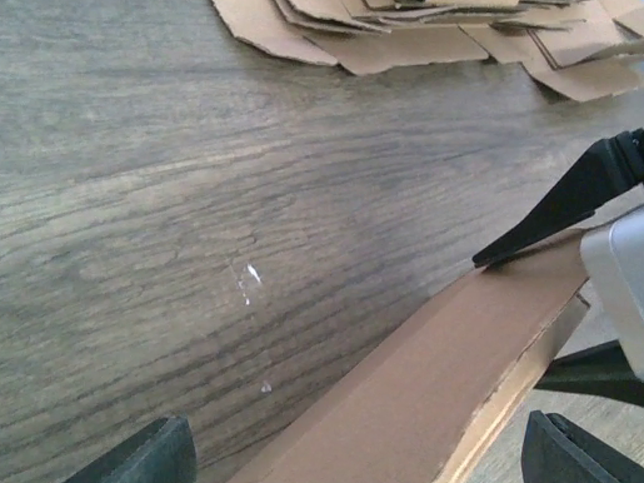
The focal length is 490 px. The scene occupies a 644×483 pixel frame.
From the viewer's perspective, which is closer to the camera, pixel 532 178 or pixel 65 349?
pixel 65 349

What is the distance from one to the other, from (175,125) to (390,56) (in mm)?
181

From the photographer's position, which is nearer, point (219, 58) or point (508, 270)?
point (508, 270)

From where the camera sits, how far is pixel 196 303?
25.8cm

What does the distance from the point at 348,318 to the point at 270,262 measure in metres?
0.056

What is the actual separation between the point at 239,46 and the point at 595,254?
299mm

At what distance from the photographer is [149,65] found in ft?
1.029

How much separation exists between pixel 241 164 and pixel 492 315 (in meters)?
0.187

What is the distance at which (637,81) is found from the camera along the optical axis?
0.530 metres

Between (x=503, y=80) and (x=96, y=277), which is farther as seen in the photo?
(x=503, y=80)

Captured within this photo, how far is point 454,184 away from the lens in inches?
14.80

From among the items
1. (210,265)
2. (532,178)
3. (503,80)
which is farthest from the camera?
(503,80)

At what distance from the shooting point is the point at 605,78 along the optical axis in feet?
1.698

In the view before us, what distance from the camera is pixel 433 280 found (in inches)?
12.83

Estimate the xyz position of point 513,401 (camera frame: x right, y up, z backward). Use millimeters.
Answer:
(62, -51, -151)

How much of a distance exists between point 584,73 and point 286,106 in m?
0.361

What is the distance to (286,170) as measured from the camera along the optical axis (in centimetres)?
31.9

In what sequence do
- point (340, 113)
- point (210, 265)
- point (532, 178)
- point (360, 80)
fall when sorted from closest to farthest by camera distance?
point (210, 265)
point (340, 113)
point (360, 80)
point (532, 178)

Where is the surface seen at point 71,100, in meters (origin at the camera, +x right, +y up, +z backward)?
(-0.138, 0.077, -0.282)

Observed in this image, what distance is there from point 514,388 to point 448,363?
22 mm

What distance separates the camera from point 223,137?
1.022 feet

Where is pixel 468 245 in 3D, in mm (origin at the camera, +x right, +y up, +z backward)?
(107, -3, -353)

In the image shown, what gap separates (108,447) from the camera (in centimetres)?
21.4
